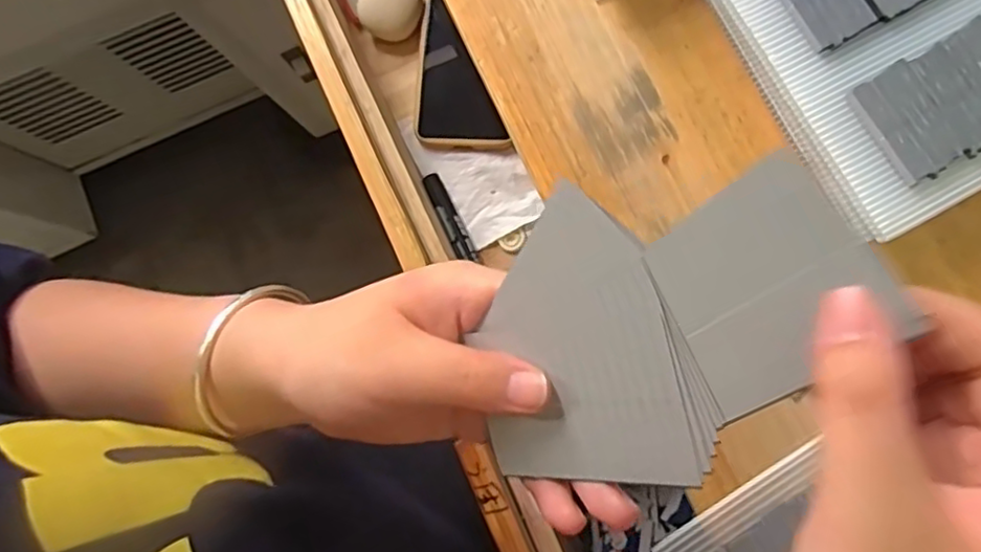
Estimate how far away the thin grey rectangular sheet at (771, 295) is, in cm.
16.9
